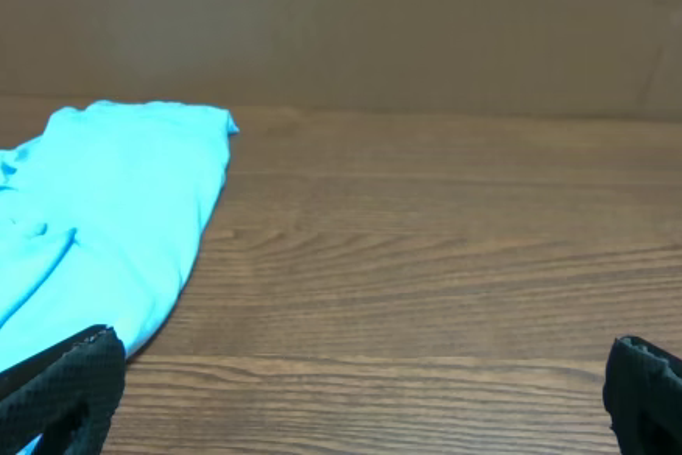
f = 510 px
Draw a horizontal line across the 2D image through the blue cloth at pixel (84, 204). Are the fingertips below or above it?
below
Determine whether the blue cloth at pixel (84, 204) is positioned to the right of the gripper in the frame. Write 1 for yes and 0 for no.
0
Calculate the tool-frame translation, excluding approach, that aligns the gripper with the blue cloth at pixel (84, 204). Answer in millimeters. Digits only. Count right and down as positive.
-221, 120
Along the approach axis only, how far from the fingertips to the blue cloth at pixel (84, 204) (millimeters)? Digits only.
270
